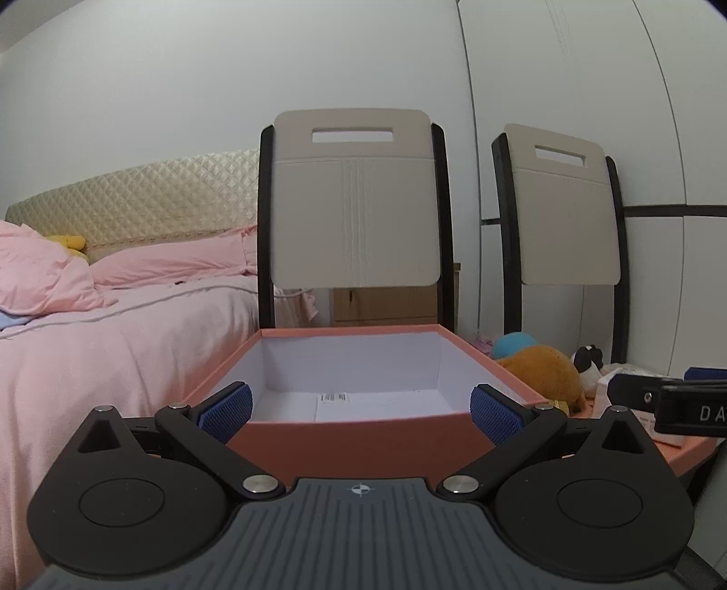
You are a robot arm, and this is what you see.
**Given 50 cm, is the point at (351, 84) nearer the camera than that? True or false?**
False

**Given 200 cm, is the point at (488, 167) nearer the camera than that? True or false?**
True

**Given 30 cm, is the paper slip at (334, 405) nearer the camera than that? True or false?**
False

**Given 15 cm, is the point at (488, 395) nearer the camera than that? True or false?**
True

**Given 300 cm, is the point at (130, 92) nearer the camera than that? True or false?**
True

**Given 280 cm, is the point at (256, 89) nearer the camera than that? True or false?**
True

